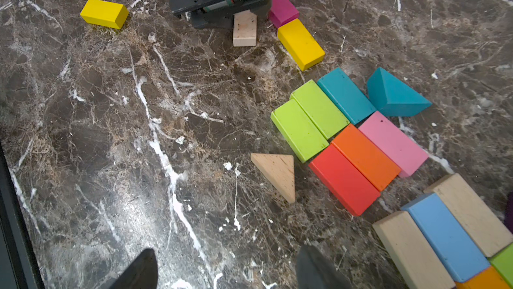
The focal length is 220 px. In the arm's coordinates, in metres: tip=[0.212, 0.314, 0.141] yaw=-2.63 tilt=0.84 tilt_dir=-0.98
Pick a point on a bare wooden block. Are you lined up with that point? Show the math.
Bare wooden block: pixel (244, 28)
Spot straight below the gripper: (241, 239)
Offset right in the image: about 0.007 m
Offset up in the image: about 0.228 m
Image right, in the arm's axes = (cos(yaw), sin(yaw)) = (cos(-2.63), sin(-2.63)) = (-0.872, -0.490)
Image up, in the arm's axes = (-sin(yaw), cos(yaw)) = (0.490, -0.872)
Move = offset right * image right + offset up * image up = 0.007 * (-0.872, -0.490) + 0.228 * (0.490, -0.872) = (0.106, -0.202) m
Target = tip + move = (0.212, 0.314) + (0.106, -0.202) = (0.318, 0.112) m
Length of the move = sqrt(0.106^2 + (-0.202)^2) = 0.228 m
Lined up (within 0.02 m)? 0.228 >= 0.02, so no
